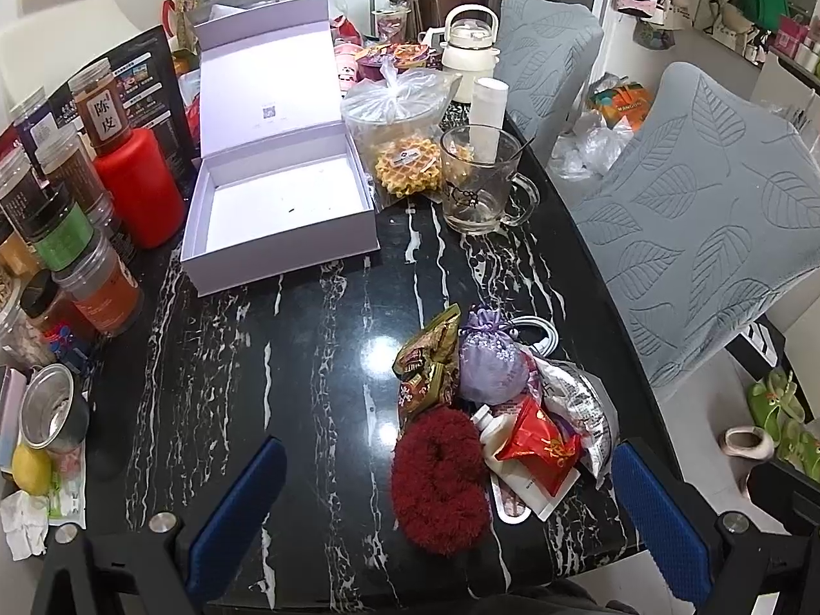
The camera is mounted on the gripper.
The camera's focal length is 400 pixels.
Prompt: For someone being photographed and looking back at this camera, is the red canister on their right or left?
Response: right

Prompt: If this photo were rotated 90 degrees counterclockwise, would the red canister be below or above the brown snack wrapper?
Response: below

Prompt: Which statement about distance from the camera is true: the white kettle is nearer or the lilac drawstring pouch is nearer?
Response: the lilac drawstring pouch is nearer

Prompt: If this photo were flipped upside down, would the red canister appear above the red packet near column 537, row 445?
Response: no

